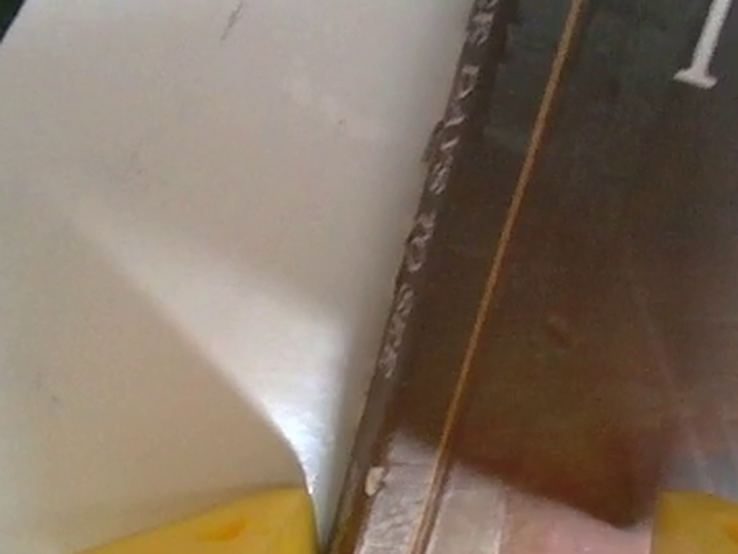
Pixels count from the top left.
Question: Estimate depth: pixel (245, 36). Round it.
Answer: Approximately 7cm.

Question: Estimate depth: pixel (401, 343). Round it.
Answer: Approximately 8cm.

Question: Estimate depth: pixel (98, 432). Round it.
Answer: Approximately 9cm.

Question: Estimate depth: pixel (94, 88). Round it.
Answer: Approximately 7cm.

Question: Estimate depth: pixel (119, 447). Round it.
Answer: Approximately 9cm.

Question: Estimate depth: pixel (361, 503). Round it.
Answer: Approximately 9cm.

